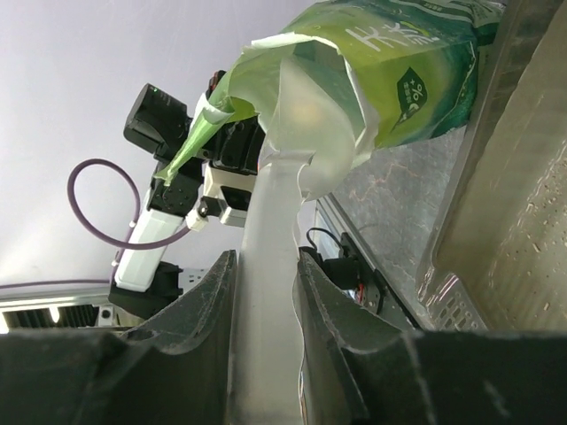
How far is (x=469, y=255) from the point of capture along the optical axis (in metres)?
0.376

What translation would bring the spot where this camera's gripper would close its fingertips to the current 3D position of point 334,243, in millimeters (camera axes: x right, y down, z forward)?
(121, 51, 719)

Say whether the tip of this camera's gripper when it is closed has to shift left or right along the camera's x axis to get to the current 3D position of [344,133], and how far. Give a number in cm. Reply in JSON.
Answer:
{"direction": "right", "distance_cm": 3.7}

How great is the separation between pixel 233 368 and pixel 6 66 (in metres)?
0.885

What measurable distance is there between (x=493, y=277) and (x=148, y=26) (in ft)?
2.431

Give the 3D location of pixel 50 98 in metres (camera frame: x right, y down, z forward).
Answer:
(-0.487, -0.237, 0.774)

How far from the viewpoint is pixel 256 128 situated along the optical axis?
0.391 m

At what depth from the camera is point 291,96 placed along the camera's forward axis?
0.191 metres

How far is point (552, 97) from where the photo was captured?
0.934 ft

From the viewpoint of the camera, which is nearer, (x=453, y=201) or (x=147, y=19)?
(x=453, y=201)

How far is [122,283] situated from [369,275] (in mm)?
417

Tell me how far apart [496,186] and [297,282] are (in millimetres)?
283

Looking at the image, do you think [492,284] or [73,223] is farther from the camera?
[73,223]

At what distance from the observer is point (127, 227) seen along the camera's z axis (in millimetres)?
949

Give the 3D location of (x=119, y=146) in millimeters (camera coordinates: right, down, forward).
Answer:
(-372, -149, 849)

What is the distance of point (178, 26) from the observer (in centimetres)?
75.8

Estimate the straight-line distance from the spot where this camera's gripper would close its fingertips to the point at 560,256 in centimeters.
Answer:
28.4

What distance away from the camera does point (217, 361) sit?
0.086 meters

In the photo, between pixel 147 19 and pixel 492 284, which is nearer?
pixel 492 284

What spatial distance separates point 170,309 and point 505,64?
0.907 feet

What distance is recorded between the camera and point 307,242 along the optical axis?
1.068 m

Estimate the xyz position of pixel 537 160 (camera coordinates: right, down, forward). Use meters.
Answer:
(0.209, -0.043, 0.319)

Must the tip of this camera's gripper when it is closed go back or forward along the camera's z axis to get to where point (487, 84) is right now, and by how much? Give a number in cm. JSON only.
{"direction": "forward", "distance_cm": 12.8}

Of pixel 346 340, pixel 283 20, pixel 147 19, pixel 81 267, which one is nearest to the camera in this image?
pixel 346 340

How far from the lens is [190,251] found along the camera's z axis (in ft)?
3.334

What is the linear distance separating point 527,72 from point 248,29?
0.637m

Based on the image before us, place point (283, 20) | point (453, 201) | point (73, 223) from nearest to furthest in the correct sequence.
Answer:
point (453, 201), point (283, 20), point (73, 223)
